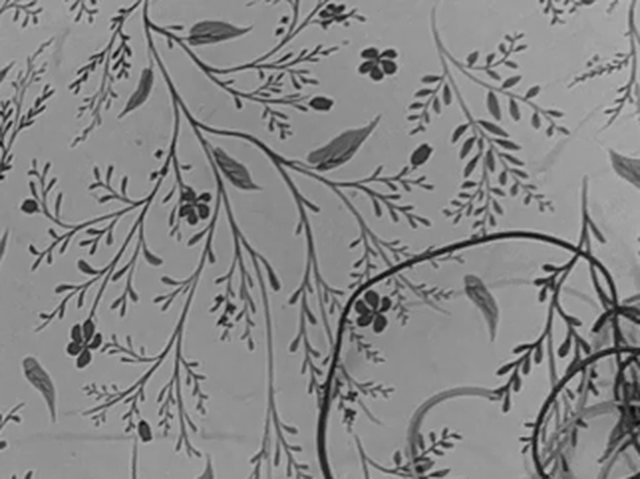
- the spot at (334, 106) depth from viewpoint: 27.3 centimetres.
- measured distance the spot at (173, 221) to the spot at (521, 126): 14.4 centimetres.
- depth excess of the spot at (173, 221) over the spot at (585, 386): 6.9 centimetres.
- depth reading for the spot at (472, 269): 23.4 centimetres.
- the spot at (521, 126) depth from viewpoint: 24.7 centimetres.
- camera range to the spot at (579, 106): 24.3 centimetres.
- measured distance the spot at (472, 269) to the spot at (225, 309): 9.4 centimetres.
